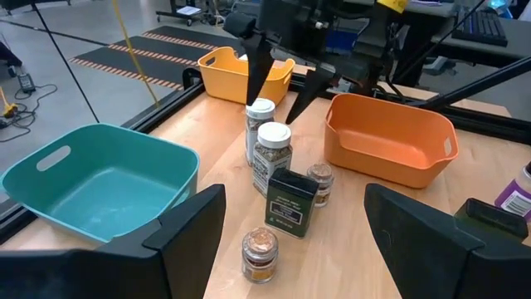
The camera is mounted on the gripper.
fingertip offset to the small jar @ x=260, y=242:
Left 1.8 cm, down 13.0 cm, forward 13.7 cm.
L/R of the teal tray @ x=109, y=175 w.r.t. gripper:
Left.
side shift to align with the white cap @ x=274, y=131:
Left 0.2 cm.
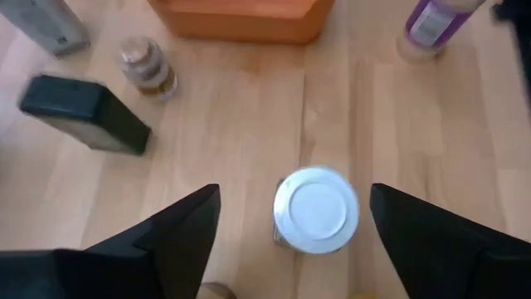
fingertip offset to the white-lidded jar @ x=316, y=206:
Right 1.5 cm, down 1.8 cm, forward 2.5 cm.
